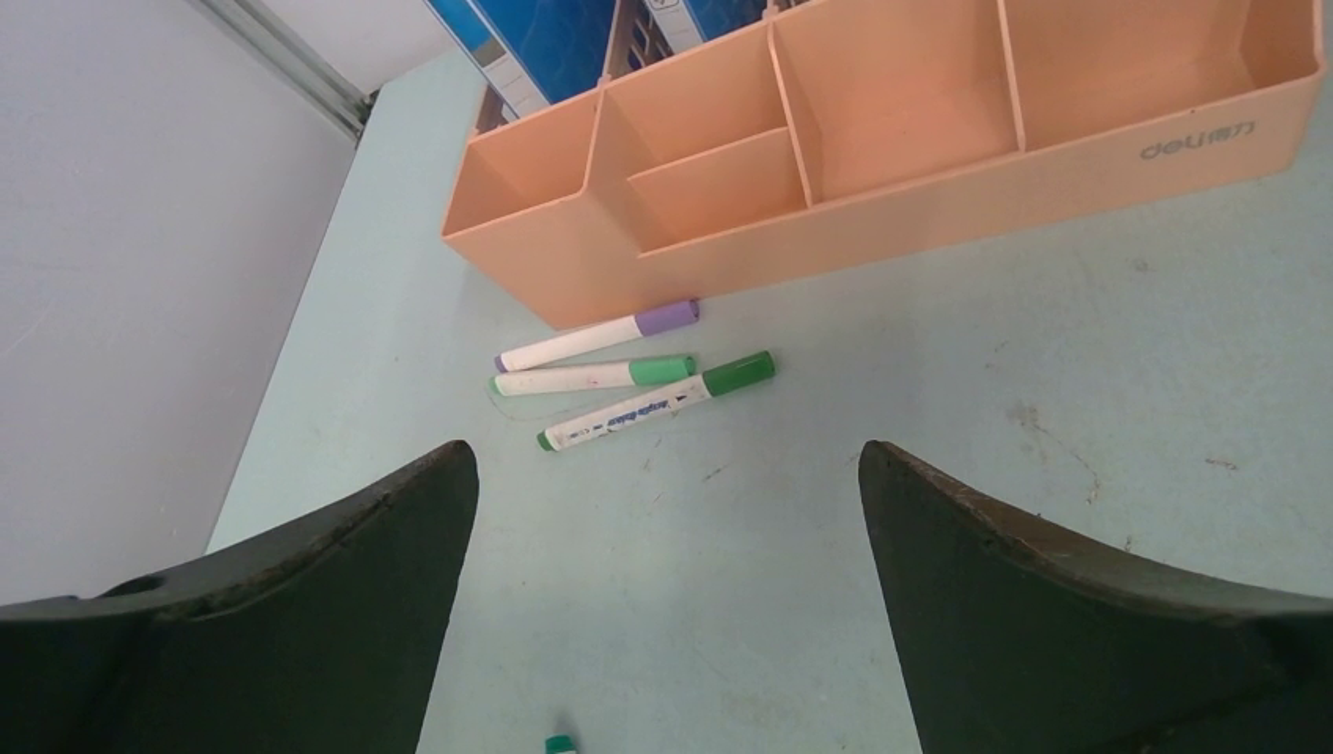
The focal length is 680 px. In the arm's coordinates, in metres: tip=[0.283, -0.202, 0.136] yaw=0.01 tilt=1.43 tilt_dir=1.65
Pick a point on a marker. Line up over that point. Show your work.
Marker: pixel (747, 369)
Where the gripper would land: (823, 586)
Error right in the image ≈ -0.019 m
Error up in the image ≈ 0.094 m
Image right, in the arm's axes = (cos(yaw), sin(yaw)) = (cos(0.01), sin(0.01)) = (1.000, 0.010)
Image up, in the arm's axes = (-sin(yaw), cos(yaw)) = (-0.010, 1.000)
Move = error right × image right + error up × image up = -0.019 × (1.000, 0.010) + 0.094 × (-0.010, 1.000) = (-0.020, 0.094) m
New position = tip + move = (0.283, -0.202) + (-0.020, 0.094) = (0.263, -0.108) m
Length of the move = √((-0.020)² + 0.094²) = 0.096 m
Lined up to begin with (within 0.02 m)? 0.096 ≥ 0.02, so no
